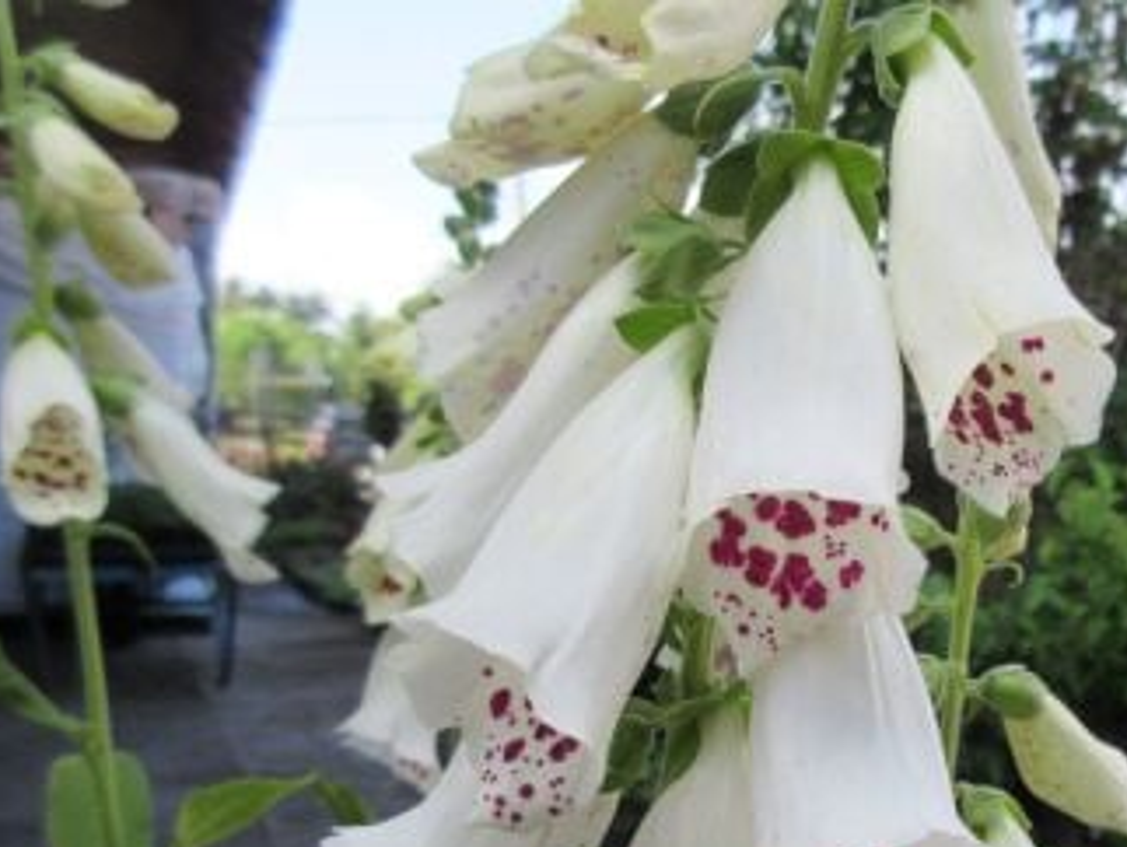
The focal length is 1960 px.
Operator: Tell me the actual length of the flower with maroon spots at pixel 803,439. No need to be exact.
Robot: 5 centimeters.
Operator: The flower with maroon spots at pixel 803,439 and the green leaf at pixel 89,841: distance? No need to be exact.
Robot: 22 centimeters.
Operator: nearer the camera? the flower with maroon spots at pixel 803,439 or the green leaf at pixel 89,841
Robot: The flower with maroon spots.
